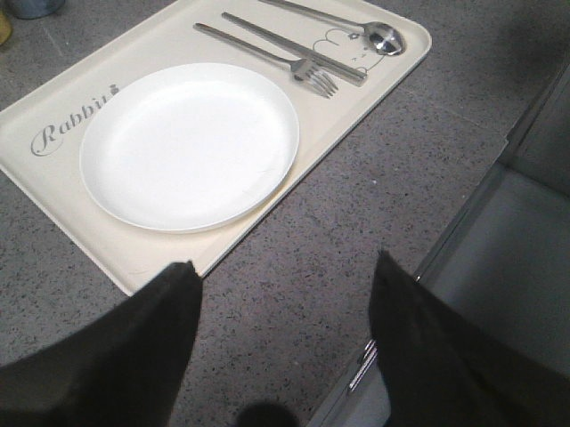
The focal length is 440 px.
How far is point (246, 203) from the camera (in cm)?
34.7
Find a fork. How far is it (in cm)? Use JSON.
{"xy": [305, 71], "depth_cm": 42.7}
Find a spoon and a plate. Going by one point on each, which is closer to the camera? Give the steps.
Spoon: pixel (385, 39), depth ≈ 44.8 cm
Plate: pixel (194, 142), depth ≈ 38.8 cm
Depths: 38.8 < 44.8
Closer: plate
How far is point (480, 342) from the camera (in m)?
0.080
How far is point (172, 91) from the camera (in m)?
0.422
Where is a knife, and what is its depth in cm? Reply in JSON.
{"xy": [353, 76], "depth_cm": 42.3}
